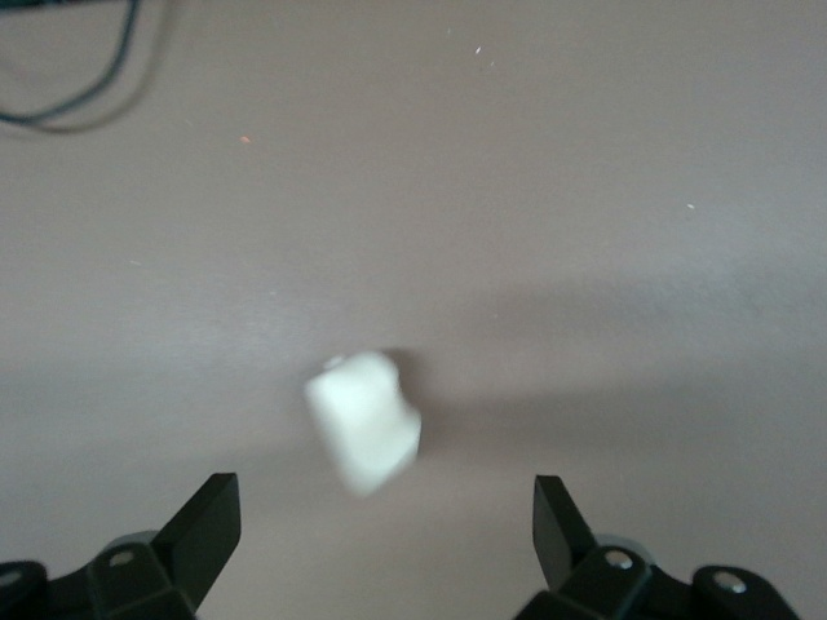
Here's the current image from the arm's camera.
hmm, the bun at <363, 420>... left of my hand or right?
left
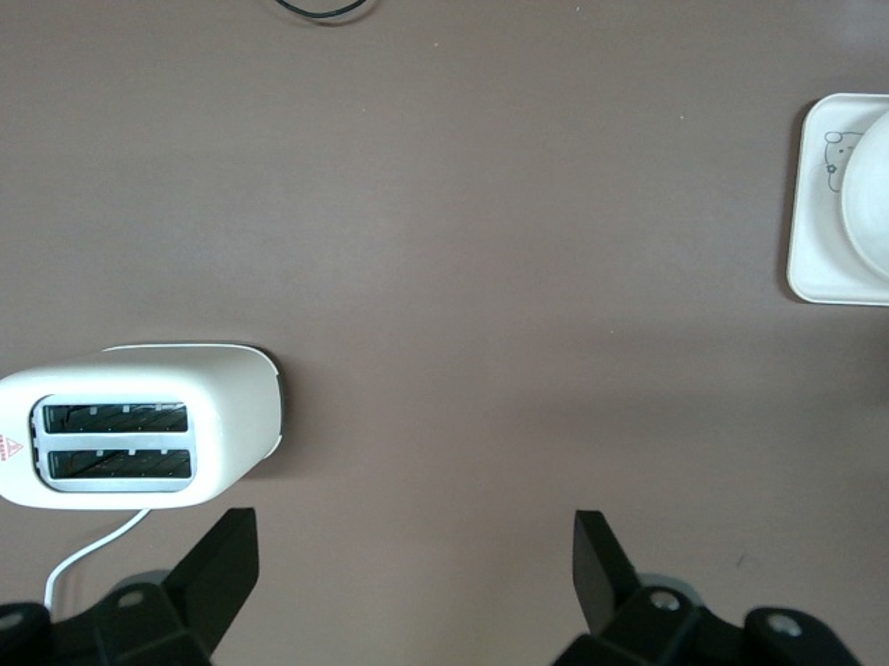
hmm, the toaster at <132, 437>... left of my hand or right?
left
